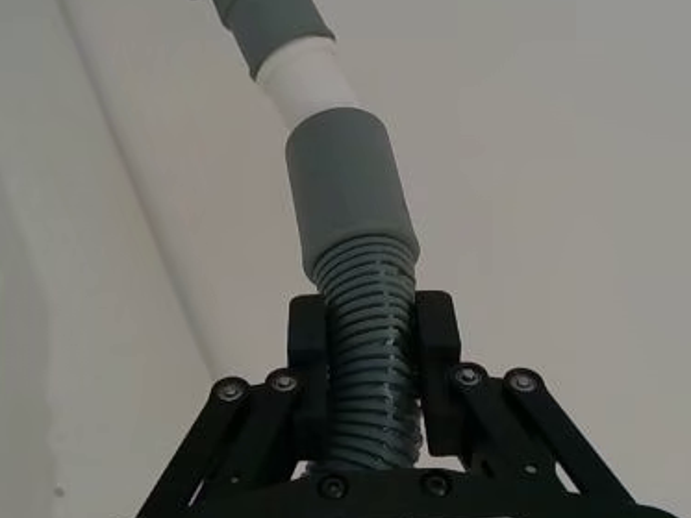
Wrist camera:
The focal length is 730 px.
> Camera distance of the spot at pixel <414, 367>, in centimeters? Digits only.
16.6
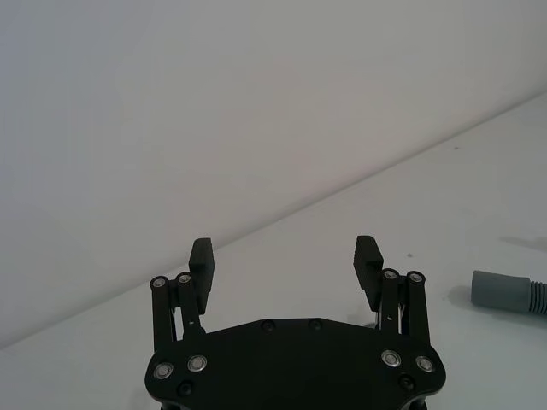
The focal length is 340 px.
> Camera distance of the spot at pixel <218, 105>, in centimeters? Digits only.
34.3
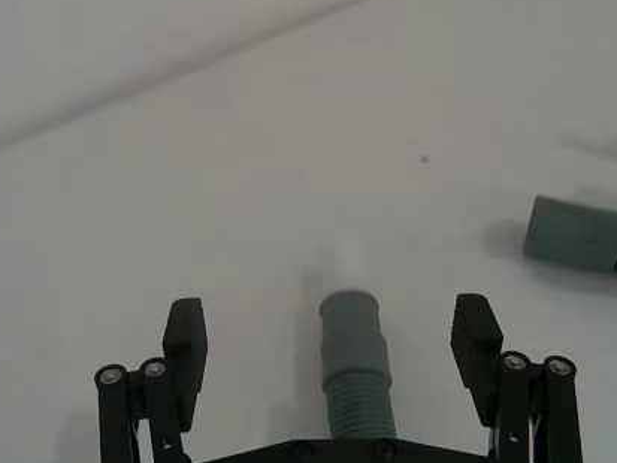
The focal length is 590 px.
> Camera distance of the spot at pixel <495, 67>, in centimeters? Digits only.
39.2
